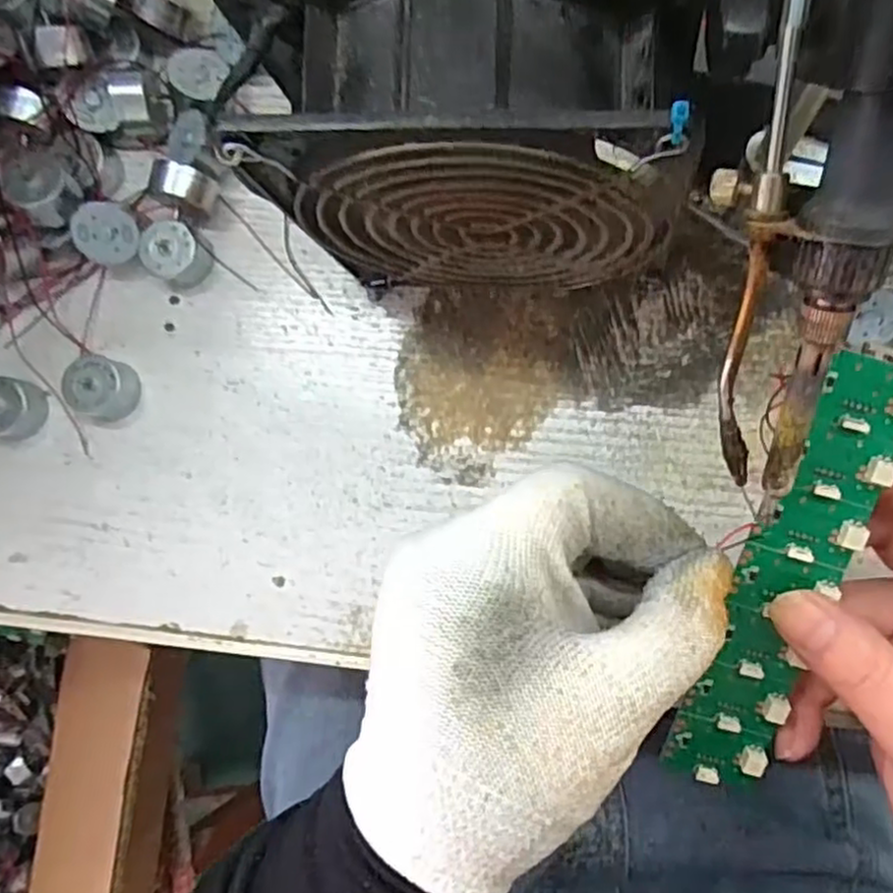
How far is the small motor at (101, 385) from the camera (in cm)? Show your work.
Edges: (60, 389), (142, 389)
True size ≈ 3.3 cm
Size in pixels = 142 − 60 = 82 px
Focal length ≈ 720 px
Distance = focal length × true size / size in pixels = 720 × 3.3 / 82 = 29.0 cm
